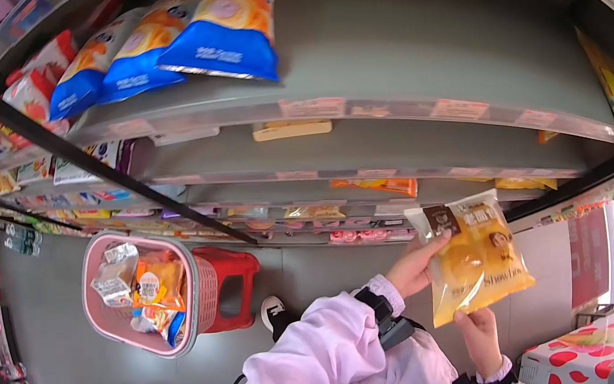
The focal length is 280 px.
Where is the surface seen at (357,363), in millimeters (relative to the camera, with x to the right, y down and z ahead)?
(59, 197, 270)

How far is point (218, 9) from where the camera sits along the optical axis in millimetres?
196

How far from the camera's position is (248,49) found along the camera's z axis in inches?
8.45

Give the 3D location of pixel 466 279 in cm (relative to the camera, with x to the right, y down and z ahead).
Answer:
(22.8, 12.4, 33.3)

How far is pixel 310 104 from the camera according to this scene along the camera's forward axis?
0.752 feet

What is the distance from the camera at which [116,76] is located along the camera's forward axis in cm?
21.2

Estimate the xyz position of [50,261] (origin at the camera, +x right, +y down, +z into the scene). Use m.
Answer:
(-2.173, 0.588, 1.520)

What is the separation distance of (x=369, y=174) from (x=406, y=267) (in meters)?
0.150

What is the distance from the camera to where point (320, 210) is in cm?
71.1

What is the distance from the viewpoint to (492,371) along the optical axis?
0.877 ft

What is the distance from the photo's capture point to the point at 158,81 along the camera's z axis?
21.8cm

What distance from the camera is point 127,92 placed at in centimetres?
22.0

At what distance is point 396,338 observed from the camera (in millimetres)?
335
